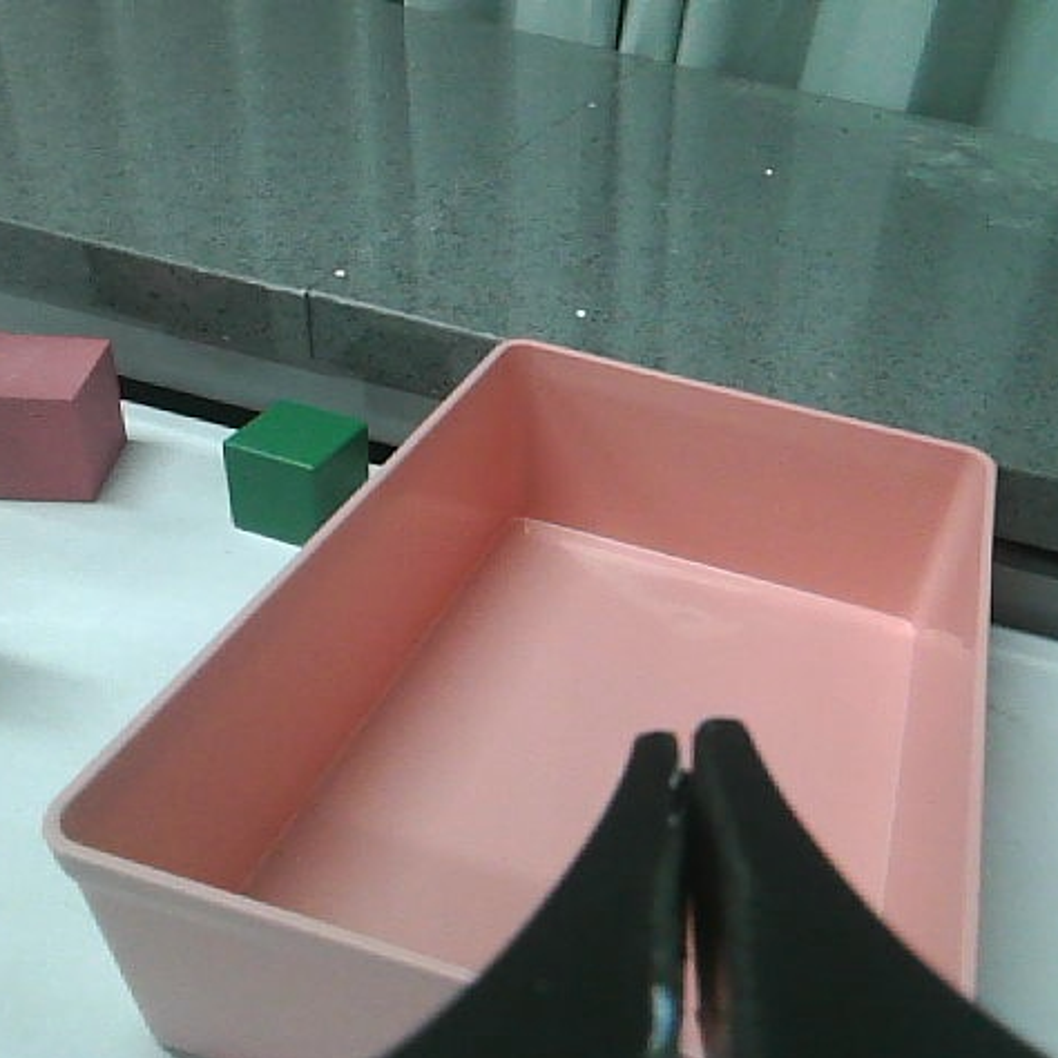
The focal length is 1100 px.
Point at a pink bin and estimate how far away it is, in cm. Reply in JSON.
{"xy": [603, 552], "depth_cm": 56.5}
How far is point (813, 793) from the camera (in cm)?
45.0
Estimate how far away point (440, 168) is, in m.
0.74
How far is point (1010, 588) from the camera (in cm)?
55.8
